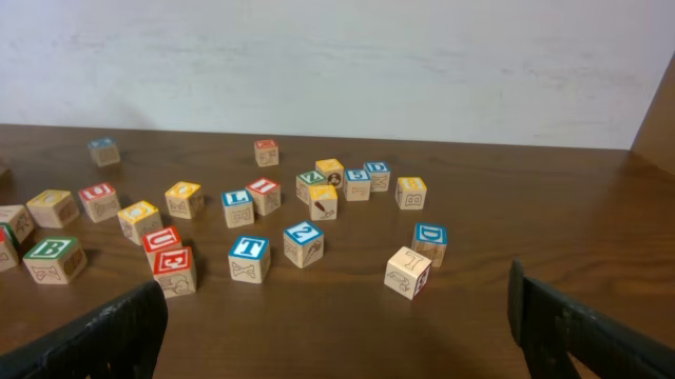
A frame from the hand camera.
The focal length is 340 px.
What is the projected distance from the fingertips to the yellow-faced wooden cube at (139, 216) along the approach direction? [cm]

23.0 centimetres.

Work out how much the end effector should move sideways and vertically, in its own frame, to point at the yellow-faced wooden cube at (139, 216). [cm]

Left 20.0 centimetres / down 9.9 centimetres.

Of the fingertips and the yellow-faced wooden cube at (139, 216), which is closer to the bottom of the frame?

The fingertips.

